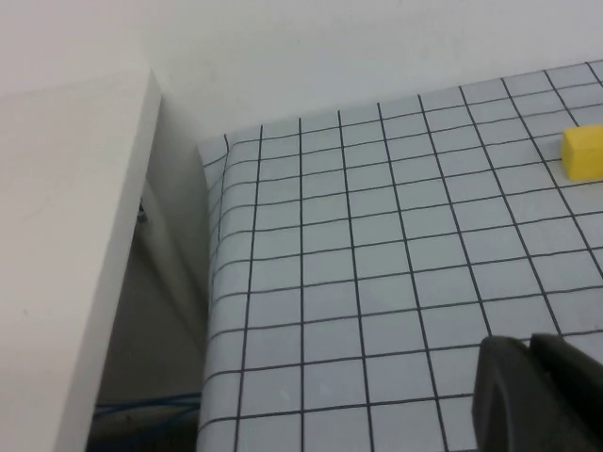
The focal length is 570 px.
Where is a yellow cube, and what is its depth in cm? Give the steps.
Location: (584, 153)
Opposite edges: (581, 126), (581, 181)
Size in the image = 181 - 126 = 55 px
Physical size ~ 5.2 cm
Distance from the camera = focal length * physical size / size in the image = 570 * 5.2 / 55 = 53.9 cm
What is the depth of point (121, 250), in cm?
48.0
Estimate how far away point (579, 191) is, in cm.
54.5
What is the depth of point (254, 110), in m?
0.725
